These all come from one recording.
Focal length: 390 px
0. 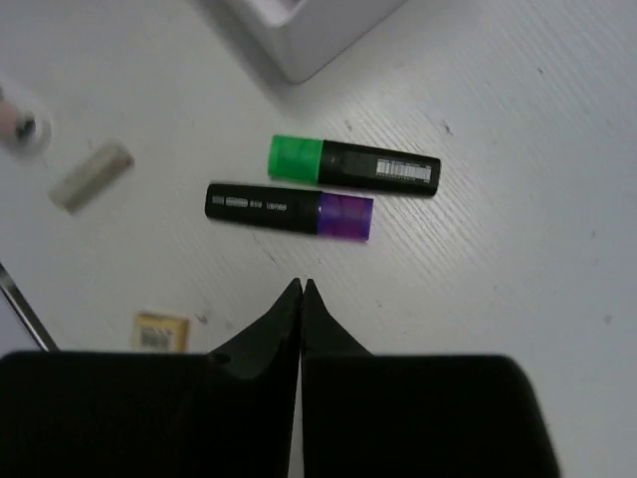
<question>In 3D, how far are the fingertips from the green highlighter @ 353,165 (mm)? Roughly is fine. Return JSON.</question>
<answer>{"answer_mm": 111}</answer>
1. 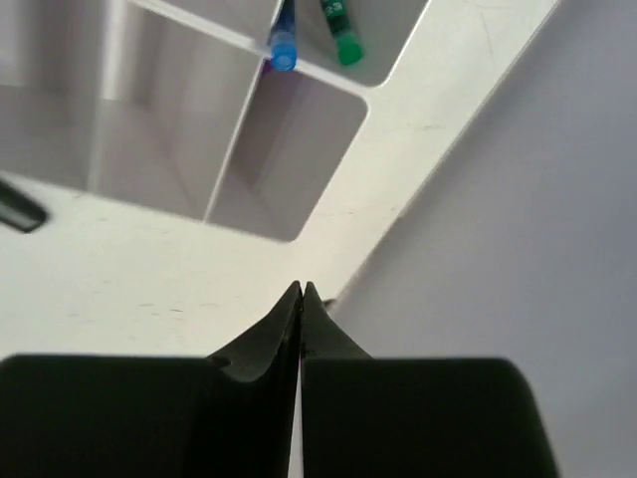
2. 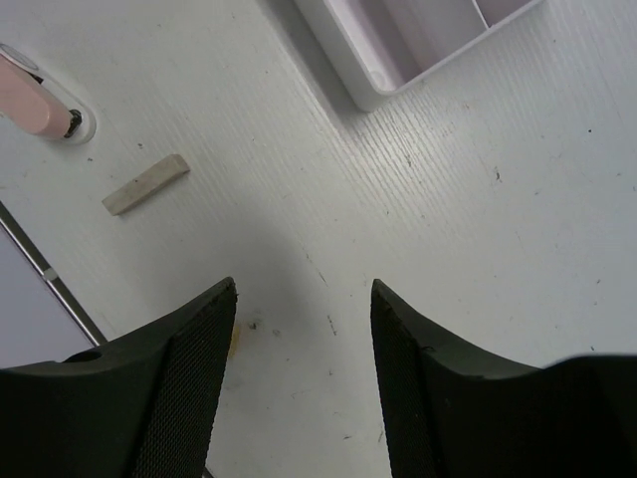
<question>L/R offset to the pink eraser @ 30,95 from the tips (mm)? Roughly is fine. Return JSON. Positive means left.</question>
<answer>{"left_mm": 153}</answer>
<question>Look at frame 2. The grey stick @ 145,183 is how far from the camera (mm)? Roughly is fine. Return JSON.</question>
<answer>{"answer_mm": 240}</answer>
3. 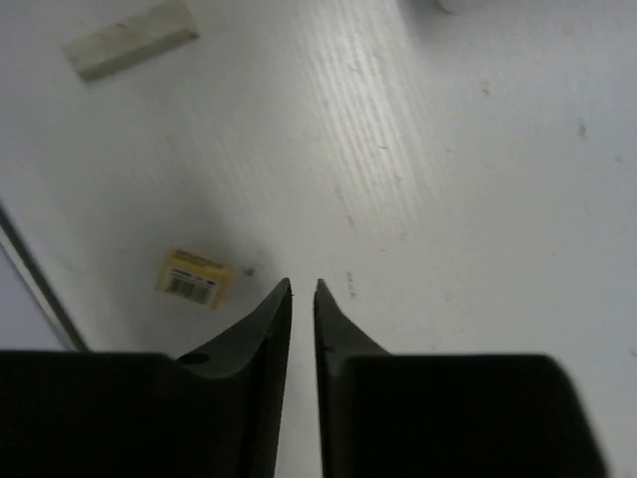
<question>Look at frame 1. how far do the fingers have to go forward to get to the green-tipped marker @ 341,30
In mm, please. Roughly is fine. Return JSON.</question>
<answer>{"answer_mm": 102}</answer>
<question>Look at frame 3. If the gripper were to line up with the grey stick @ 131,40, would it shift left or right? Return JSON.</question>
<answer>{"answer": "left"}</answer>
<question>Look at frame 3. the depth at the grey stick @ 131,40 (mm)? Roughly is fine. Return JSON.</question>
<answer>{"answer_mm": 161}</answer>
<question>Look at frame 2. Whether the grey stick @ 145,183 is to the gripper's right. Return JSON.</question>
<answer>{"answer": false}</answer>
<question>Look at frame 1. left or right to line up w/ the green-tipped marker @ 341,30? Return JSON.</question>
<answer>{"answer": "right"}</answer>
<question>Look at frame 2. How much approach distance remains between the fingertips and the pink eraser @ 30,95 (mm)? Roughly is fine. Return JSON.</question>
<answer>{"answer_mm": 115}</answer>
